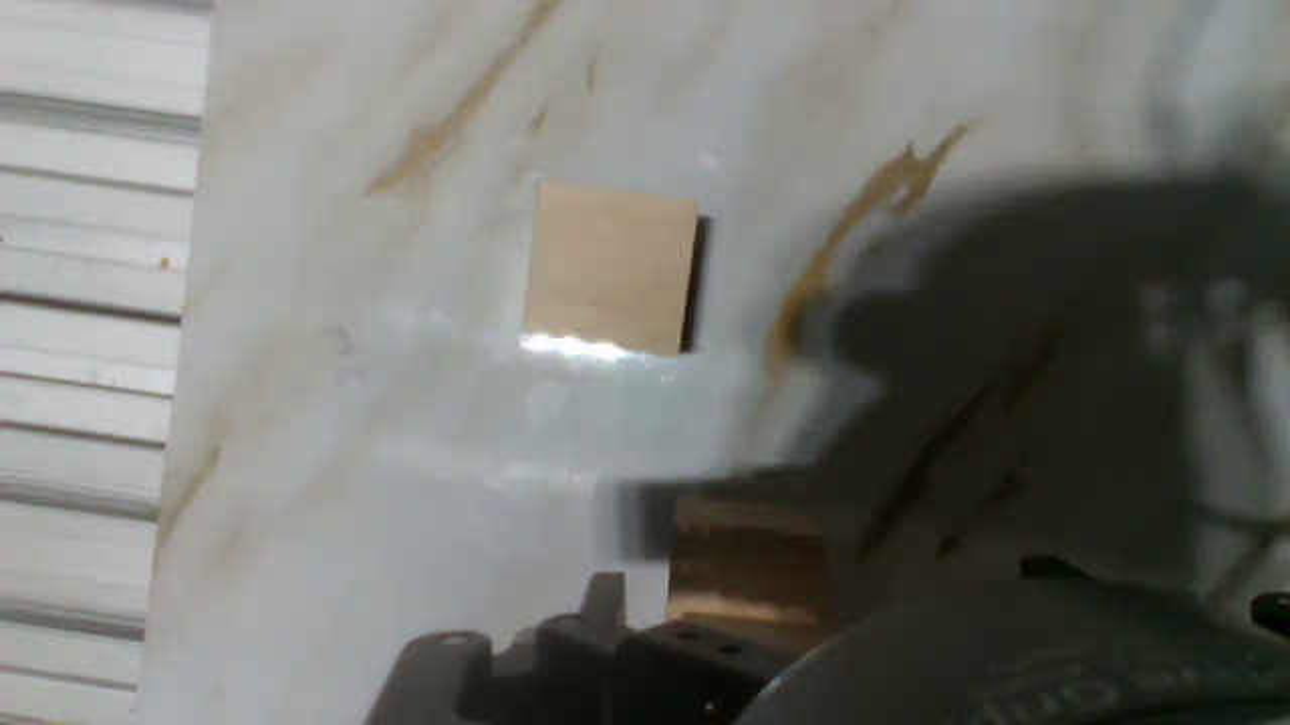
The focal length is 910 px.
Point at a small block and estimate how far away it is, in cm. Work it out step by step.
Pixel: (611, 262)
Edges: (532, 258), (688, 278)
Size in pixels = √((688 − 532)² + (278 − 258)²) = 157 px
Actual size ≈ 4.9 cm
Distance = focal length × actual size ÷ size in pixels = 910 × 4.9 ÷ 157 = 28.4 cm
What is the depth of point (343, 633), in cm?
33.7
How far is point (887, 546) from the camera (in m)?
0.33
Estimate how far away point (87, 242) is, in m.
0.34
